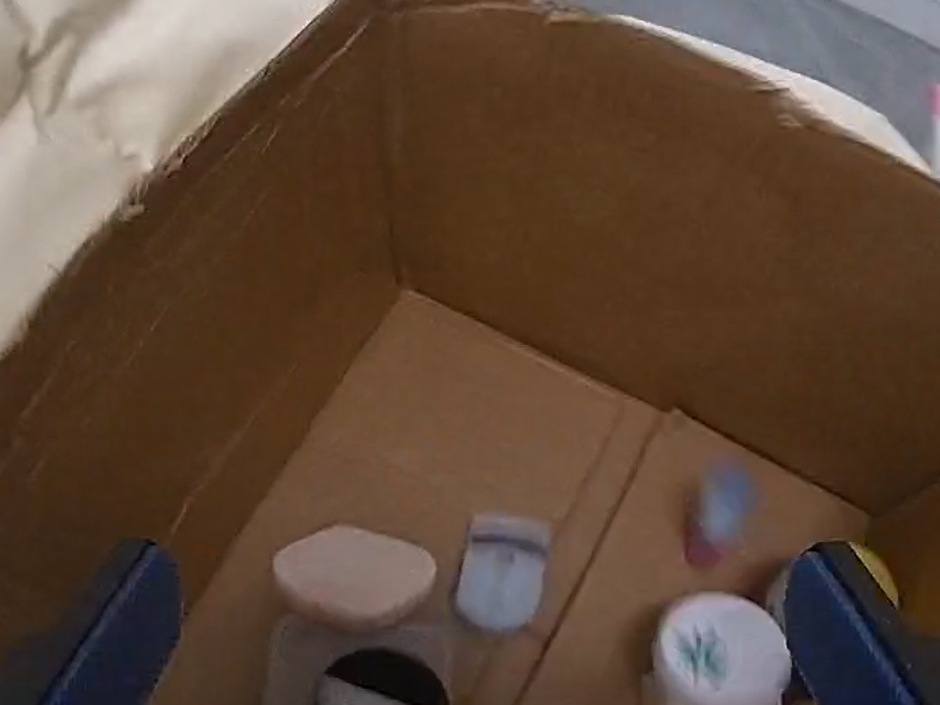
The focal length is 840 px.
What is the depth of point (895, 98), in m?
1.08
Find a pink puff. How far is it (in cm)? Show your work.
Position in the image: (351, 580)
Opposite edges: (274, 560), (428, 598)
Apparent size = sqrt((428 - 274)^2 + (598 - 560)^2) = 159 px
True size: about 6.7 cm
Distance = focal length * true size / apparent size = 840 * 6.7 / 159 = 35.4 cm
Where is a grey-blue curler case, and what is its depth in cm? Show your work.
Position in the image: (504, 571)
Opposite edges: (461, 566), (544, 585)
Apparent size = sqrt((544 - 461)^2 + (585 - 566)^2) = 85 px
True size: about 3.9 cm
Distance = focal length * true size / apparent size = 840 * 3.9 / 85 = 38.5 cm
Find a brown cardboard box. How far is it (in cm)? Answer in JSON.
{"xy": [622, 208], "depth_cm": 30.6}
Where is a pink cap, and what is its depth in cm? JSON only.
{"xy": [723, 510], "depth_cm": 37.2}
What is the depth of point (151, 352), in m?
0.26
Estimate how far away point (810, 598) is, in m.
0.10
